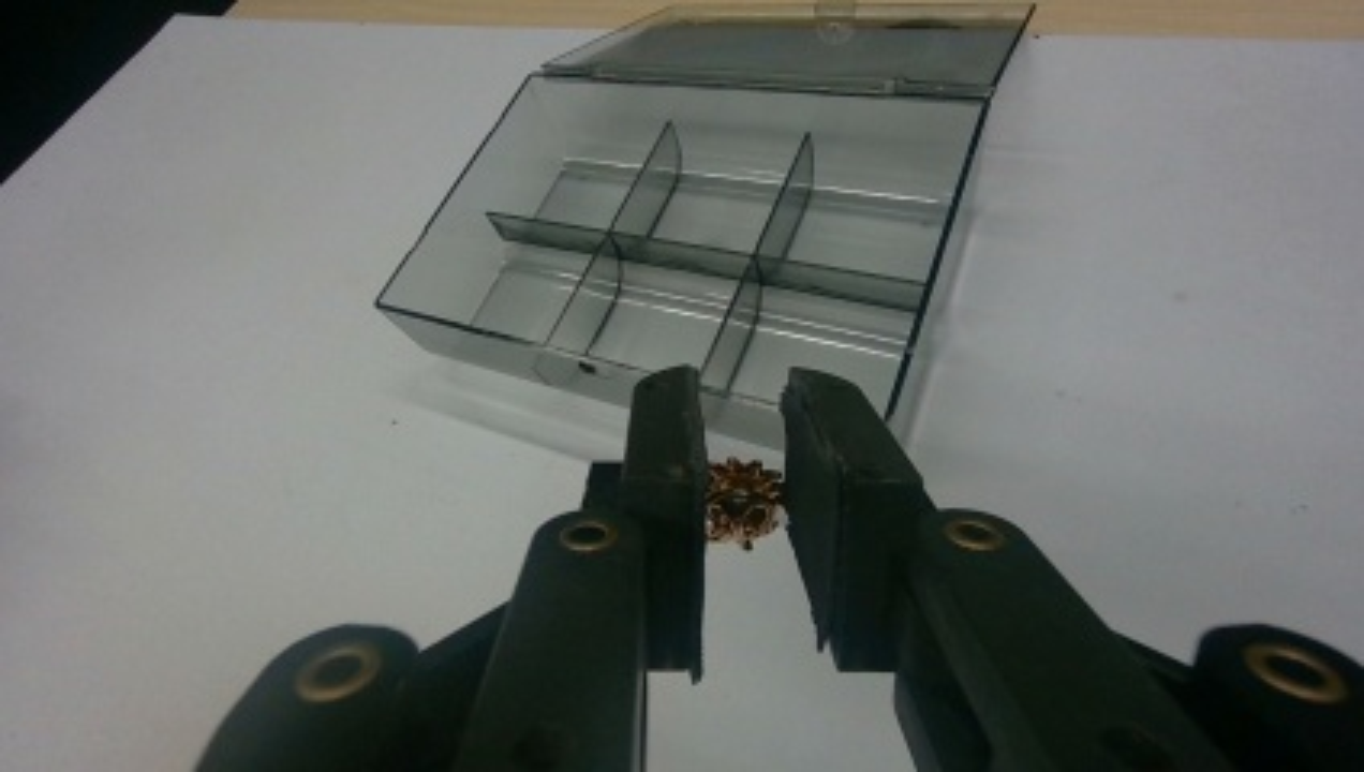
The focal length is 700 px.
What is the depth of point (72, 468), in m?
0.318
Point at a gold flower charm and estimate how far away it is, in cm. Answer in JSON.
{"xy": [744, 487], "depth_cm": 10.3}
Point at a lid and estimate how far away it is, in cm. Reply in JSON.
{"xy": [825, 46], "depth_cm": 31.8}
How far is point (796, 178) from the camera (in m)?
0.257
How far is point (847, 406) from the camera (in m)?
0.093
